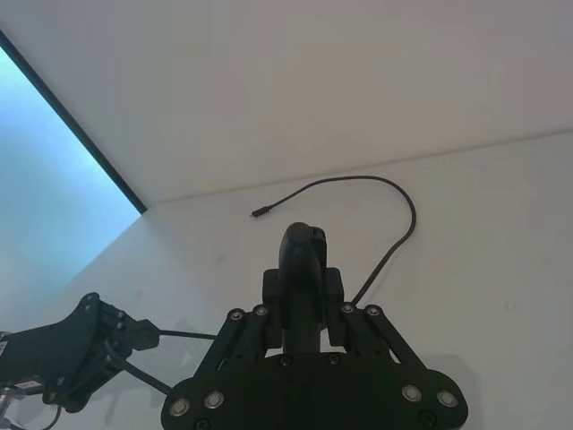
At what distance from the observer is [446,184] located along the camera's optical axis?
1.506 ft

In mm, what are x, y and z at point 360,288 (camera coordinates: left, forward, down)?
(-81, 396, 83)

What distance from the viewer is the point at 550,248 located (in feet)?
1.073

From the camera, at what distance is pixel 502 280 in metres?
0.322

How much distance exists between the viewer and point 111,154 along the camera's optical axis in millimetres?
884

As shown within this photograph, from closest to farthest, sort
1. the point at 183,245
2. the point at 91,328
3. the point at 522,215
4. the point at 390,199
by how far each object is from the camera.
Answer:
the point at 91,328 < the point at 522,215 < the point at 390,199 < the point at 183,245

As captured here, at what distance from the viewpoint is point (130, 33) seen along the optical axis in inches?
24.23

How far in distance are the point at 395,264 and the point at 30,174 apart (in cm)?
90.8

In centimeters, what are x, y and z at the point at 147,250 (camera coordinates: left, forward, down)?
(28.0, 69.8, 7.1)

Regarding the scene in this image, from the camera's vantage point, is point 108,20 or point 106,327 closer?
point 106,327

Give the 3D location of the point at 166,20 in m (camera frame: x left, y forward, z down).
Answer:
(0.200, 0.571, -0.319)

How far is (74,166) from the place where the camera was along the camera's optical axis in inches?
36.18

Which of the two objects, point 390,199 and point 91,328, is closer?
point 91,328

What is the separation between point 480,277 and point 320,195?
29.8 centimetres

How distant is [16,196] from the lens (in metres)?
0.862

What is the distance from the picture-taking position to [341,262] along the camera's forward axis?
1.451 ft

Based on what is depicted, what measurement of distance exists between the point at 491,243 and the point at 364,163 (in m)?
0.288

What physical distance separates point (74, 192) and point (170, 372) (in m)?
0.741

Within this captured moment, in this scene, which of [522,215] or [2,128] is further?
[2,128]

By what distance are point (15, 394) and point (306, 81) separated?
19.94 inches

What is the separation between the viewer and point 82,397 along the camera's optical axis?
0.887ft

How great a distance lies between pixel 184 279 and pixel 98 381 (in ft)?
0.944

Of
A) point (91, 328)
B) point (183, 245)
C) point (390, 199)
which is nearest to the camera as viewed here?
point (91, 328)
